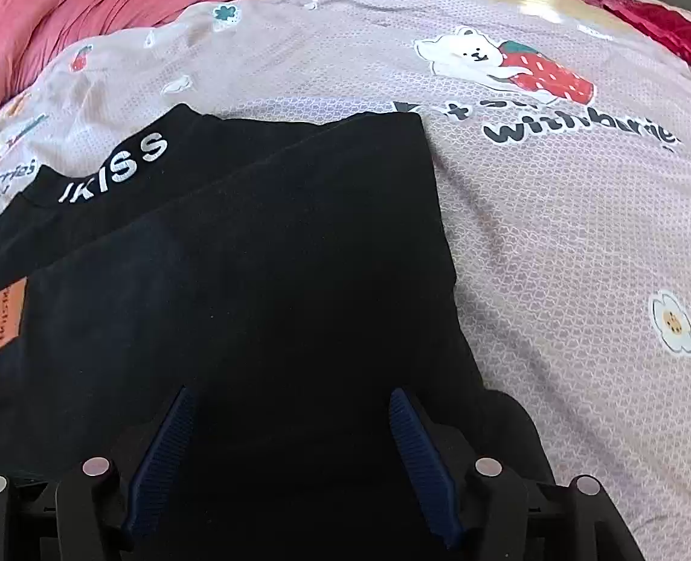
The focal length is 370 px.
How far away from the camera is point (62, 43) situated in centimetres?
55.0

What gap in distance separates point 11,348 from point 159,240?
0.348 ft

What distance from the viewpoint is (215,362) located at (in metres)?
0.124

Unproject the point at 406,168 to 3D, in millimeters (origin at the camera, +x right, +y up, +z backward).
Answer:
(29, 52, -166)

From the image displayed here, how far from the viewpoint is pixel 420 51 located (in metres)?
0.288

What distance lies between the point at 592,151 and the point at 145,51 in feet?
1.719

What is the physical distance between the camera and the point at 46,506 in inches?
1.96

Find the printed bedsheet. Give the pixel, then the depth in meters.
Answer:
(567, 266), 0.144 meters

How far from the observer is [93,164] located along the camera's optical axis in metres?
0.230

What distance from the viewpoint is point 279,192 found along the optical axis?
0.549ft

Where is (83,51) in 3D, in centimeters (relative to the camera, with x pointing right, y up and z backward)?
(-44.4, 42.7, -44.2)

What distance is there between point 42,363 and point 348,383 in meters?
0.143

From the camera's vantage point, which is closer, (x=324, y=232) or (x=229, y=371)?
(x=229, y=371)

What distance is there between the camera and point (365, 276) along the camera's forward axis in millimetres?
137

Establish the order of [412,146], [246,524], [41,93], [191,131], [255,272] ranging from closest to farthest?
[246,524] < [255,272] < [412,146] < [191,131] < [41,93]

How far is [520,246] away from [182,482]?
0.161 meters

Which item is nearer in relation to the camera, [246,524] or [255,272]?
[246,524]

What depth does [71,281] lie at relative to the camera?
0.511 feet
